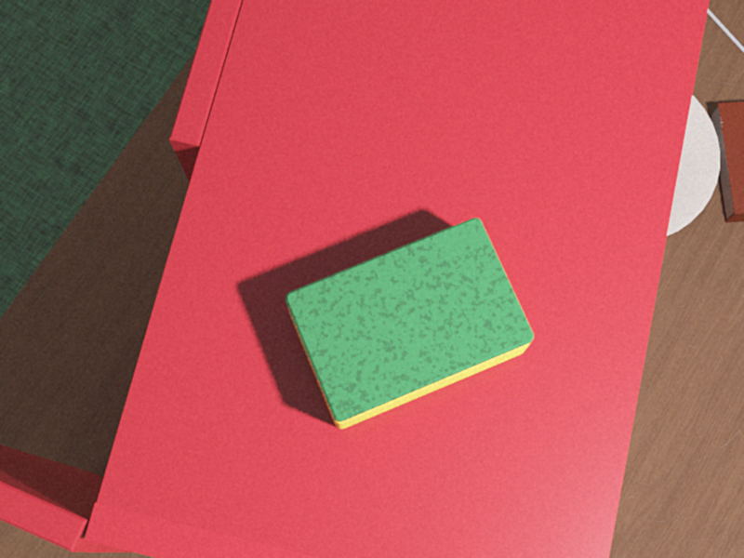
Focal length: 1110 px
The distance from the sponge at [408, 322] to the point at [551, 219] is 8.9 cm.
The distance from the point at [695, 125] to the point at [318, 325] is 82.8 cm.
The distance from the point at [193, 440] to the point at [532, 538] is 14.7 cm.
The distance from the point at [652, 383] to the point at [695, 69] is 65.6 cm.
